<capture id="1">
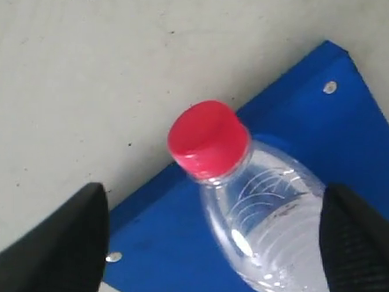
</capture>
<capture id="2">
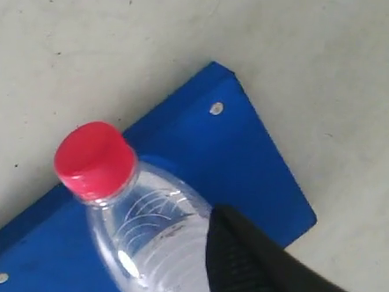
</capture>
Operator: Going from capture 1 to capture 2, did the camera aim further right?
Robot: yes
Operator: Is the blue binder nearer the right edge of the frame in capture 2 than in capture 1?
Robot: no
